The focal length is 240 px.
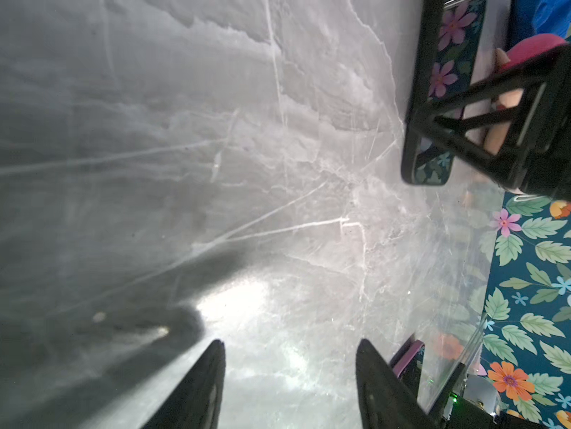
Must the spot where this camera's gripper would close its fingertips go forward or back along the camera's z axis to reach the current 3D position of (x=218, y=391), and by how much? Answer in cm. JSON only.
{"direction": "back", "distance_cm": 2.6}

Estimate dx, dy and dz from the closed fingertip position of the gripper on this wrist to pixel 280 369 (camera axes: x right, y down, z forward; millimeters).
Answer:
(-5, 32, 43)

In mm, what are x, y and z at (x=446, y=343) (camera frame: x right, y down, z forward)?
(268, 200, 384)

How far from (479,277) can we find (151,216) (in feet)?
2.003

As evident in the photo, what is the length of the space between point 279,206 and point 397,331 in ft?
0.677

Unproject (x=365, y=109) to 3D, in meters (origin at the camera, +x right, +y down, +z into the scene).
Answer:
(0.051, -0.062, 0.149)

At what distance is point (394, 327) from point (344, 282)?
4.48 inches

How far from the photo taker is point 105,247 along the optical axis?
77mm

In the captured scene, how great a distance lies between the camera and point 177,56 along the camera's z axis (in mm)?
81

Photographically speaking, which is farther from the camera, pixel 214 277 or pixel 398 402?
pixel 214 277

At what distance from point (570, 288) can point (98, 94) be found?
2.662ft

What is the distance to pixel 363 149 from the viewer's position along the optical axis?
154 mm

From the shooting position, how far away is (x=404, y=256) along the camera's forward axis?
0.222m

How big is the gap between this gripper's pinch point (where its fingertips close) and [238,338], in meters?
0.033

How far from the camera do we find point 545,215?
50.9 cm

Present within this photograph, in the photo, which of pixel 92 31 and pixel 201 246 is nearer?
pixel 92 31

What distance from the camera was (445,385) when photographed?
41.9 centimetres

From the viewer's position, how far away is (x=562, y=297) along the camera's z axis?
50.2 centimetres

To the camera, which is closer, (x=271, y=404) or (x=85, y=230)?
(x=85, y=230)

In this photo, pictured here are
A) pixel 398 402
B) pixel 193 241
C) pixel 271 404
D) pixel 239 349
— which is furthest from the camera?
pixel 271 404

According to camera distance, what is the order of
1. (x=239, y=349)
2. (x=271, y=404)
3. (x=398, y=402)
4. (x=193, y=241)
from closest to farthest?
1. (x=398, y=402)
2. (x=193, y=241)
3. (x=239, y=349)
4. (x=271, y=404)

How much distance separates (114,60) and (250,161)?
0.169ft

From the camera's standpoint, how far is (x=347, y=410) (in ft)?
0.646

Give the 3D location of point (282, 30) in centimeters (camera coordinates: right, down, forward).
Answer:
(-0.1, -7.4, 10.4)

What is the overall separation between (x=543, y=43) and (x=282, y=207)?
37.8cm

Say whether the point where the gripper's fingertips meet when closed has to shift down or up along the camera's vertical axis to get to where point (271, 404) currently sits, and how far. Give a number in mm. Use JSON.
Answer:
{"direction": "down", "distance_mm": 50}

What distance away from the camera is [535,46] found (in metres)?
0.270
